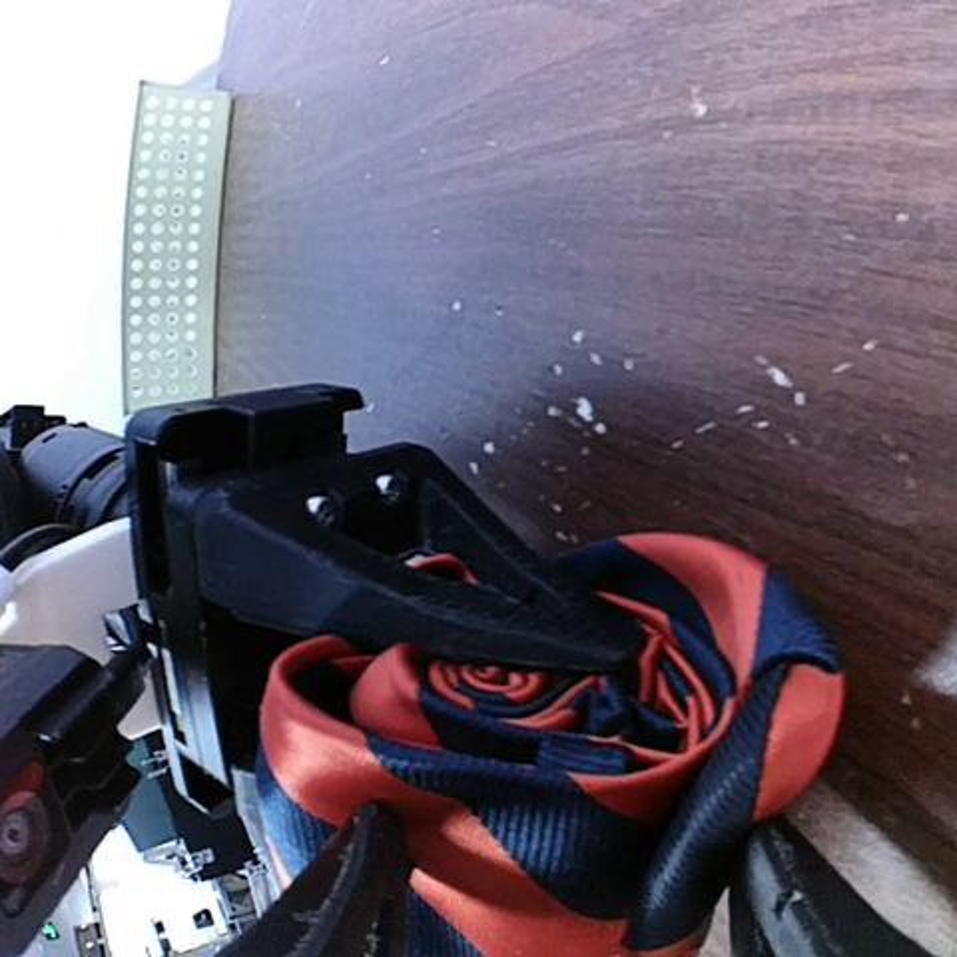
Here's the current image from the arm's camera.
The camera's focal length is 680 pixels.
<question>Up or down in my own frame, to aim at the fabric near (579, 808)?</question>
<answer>up</answer>
